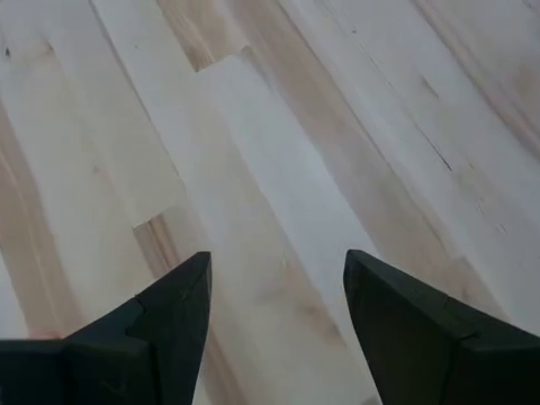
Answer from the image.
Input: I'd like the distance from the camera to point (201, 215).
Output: 249 mm
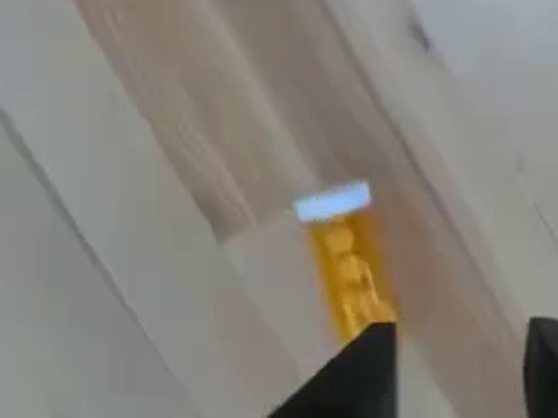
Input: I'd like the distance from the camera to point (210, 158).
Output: 275 mm
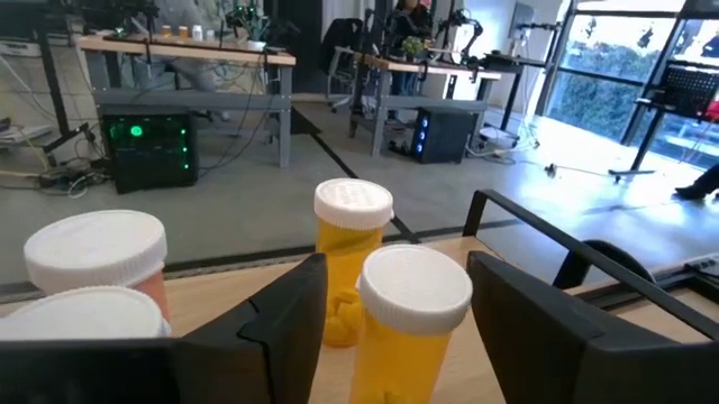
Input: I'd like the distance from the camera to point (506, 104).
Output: 4527 mm
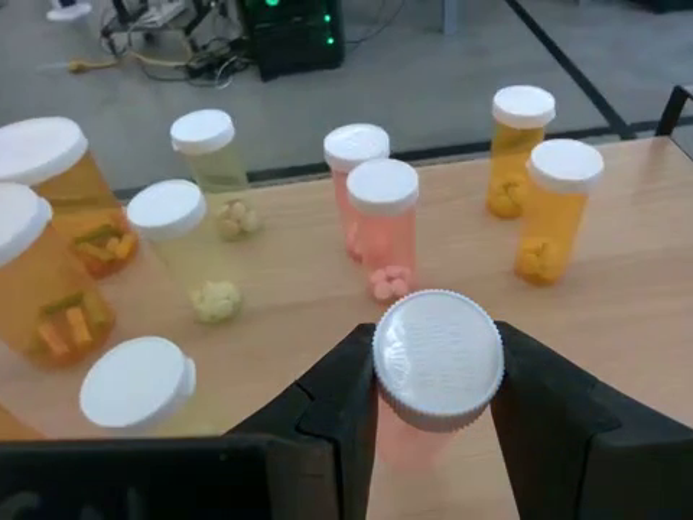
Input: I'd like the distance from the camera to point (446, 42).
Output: 2575 mm
